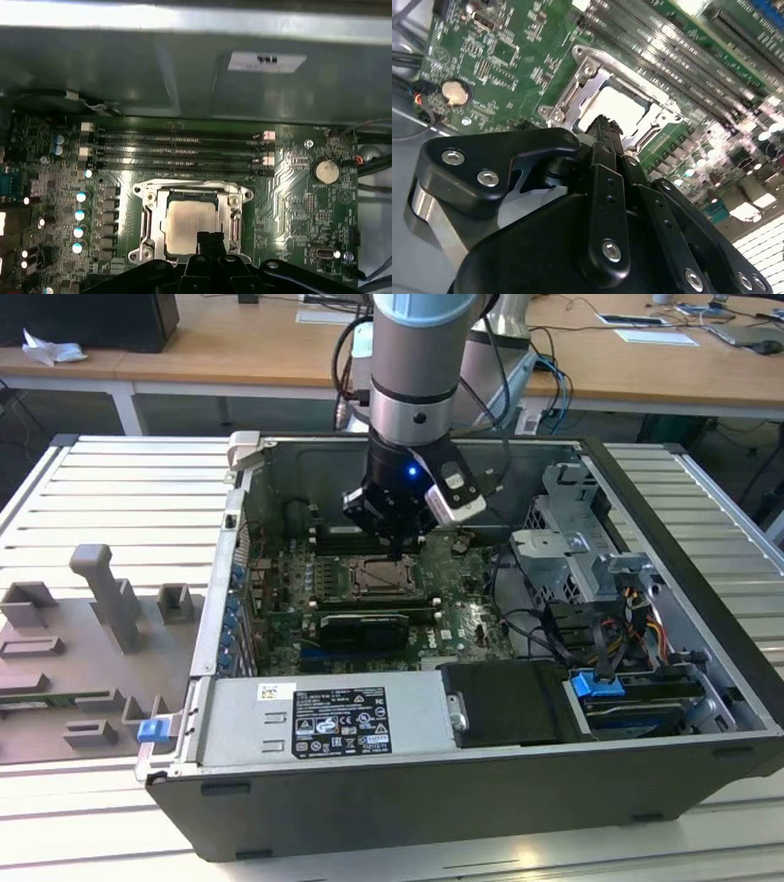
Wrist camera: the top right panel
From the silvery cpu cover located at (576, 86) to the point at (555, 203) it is 119 millimetres.
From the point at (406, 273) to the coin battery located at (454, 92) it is 126 millimetres.
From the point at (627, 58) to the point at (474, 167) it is 135 millimetres.
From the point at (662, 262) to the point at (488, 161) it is 60 millimetres.
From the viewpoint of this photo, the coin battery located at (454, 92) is 188 millimetres away.
